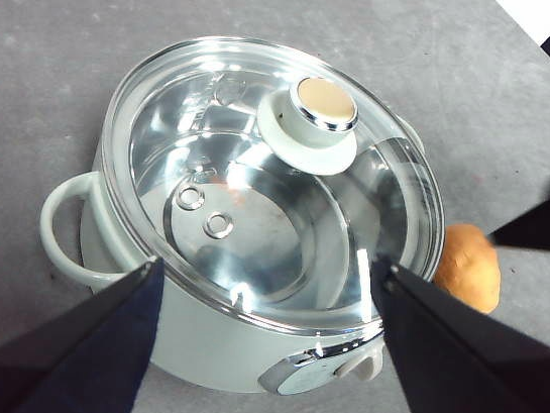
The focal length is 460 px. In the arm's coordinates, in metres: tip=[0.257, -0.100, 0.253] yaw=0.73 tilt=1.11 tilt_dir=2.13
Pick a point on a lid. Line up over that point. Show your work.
Lid: pixel (273, 238)
Going straight down, the gripper lands: below the image
Error right in the image ≈ 0.081 m
Error up in the image ≈ 0.168 m
Image right, in the arm's axes = (cos(yaw), sin(yaw)) = (cos(0.73), sin(0.73)) = (0.745, 0.667)
Image up, in the arm's axes = (-sin(yaw), cos(yaw)) = (-0.667, 0.745)
Move = error right × image right + error up × image up = 0.081 × (0.745, 0.667) + 0.168 × (-0.667, 0.745) = (-0.052, 0.179) m
Goal = tip + move = (0.257, -0.100) + (-0.052, 0.179) = (0.205, 0.079) m
Distance to move = √((-0.052)² + 0.179²) = 0.186 m
Lined up to begin with (within 0.02 m)? 0.186 ≥ 0.02, so no
